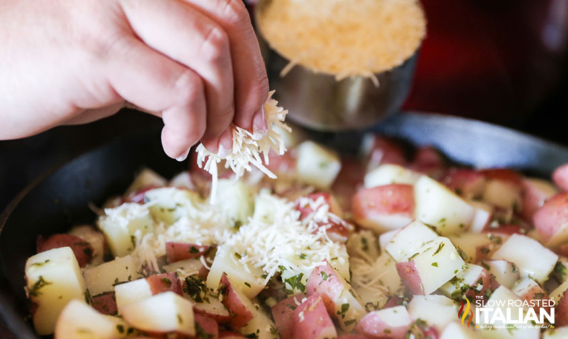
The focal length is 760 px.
1. How far away does point column 381, row 38 sit from the point where this was shot?
around 13.8 in
2. What is the distance between the diced potato at column 52, row 285 and point column 480, row 244, measured point to point?
around 6.4 in
3. Please report the distance between the lens and the diced potato at column 52, row 285.
around 10.0 in
4. What distance separates point column 87, row 191 from the camera?
around 12.9 in
5. What is the distance between the camera and point column 407, row 198?
around 12.3 in
6. Depth to point column 480, row 244, please.
around 11.9 in
7. Now find how far point column 407, row 198 is from point column 87, row 191.
around 5.4 in
